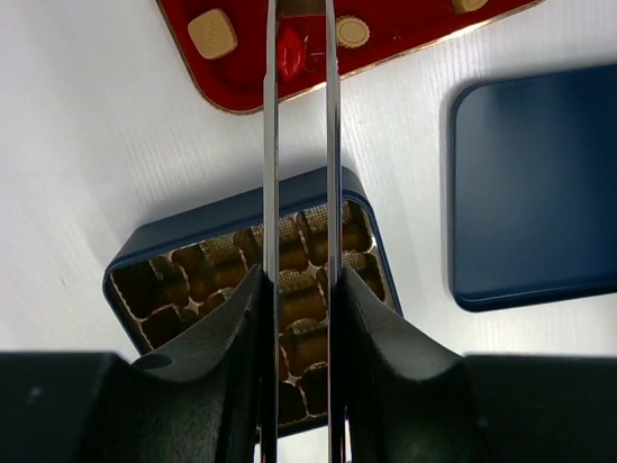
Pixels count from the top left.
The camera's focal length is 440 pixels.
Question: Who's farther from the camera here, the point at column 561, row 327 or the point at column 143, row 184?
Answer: point at column 561, row 327

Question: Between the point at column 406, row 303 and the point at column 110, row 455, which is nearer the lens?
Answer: point at column 110, row 455

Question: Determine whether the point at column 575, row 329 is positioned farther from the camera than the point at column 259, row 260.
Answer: yes

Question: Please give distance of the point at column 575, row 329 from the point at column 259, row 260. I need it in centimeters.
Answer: 29.0

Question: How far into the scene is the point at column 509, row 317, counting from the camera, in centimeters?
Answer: 38.1

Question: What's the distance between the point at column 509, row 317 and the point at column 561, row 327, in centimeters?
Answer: 5.1

